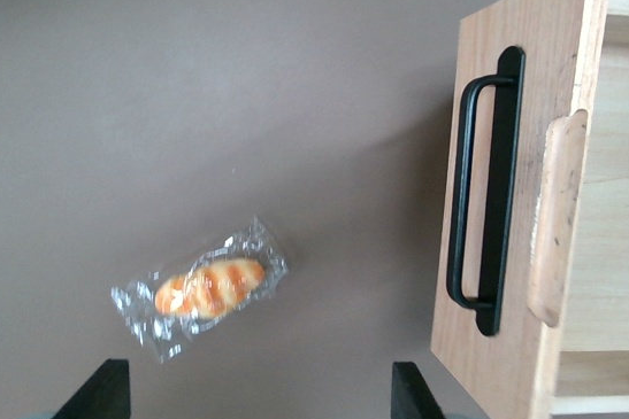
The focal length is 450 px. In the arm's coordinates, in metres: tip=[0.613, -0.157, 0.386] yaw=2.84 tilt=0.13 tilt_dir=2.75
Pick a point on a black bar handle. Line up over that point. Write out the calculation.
Black bar handle: pixel (508, 77)
Where the gripper would land: (239, 194)
Offset right in the image ~ 0.182 m
Offset up in the image ~ 0.110 m
Image right, in the arm's axes = (cos(yaw), sin(yaw)) = (cos(2.84), sin(2.84)) = (-0.955, 0.297)
Image up, in the arm's axes = (-sin(yaw), cos(yaw)) = (-0.297, -0.955)
Move = offset right * image right + offset up * image up = 0.182 * (-0.955, 0.297) + 0.110 * (-0.297, -0.955) = (-0.206, -0.051) m
Goal = tip + move = (0.613, -0.157) + (-0.206, -0.051) = (0.407, -0.208) m
Length of the move = sqrt((-0.206)**2 + (-0.051)**2) = 0.212 m
Lined up before moving (within 0.02 m)? 0.212 >= 0.02, so no
